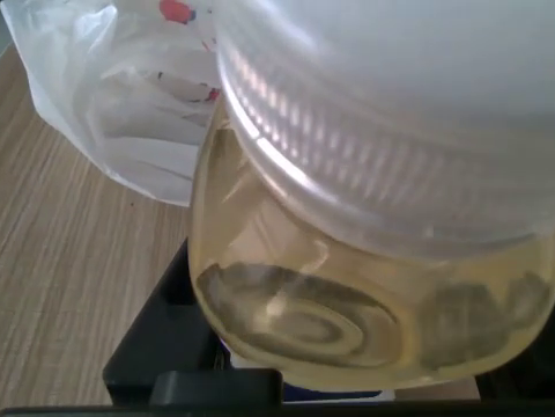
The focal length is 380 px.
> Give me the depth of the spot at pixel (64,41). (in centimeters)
23.5 centimeters
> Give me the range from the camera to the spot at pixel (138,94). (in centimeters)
33.4 centimeters
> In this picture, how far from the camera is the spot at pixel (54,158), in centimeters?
27.9 centimeters
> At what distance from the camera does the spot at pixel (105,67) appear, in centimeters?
25.7 centimeters
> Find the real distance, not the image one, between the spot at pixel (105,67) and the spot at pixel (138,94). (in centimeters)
7.7 centimeters
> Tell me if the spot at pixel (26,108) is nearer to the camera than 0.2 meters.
no
